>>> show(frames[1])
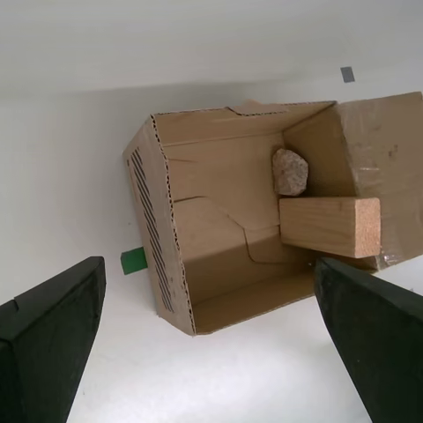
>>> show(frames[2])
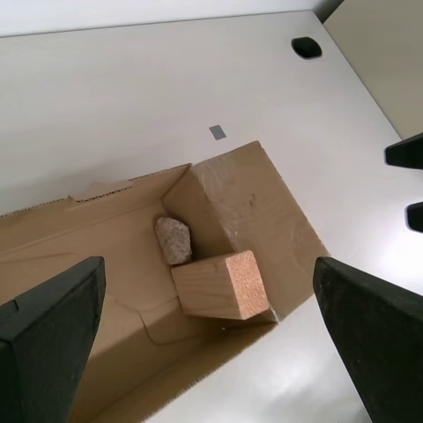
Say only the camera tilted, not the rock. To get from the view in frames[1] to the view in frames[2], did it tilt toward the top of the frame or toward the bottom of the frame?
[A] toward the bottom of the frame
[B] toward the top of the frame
B
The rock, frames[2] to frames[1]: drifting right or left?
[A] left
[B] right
B
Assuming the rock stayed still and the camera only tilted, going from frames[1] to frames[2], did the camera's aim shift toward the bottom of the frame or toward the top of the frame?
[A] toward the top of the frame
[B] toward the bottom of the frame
A
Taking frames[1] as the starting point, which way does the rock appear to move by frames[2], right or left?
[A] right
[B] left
B
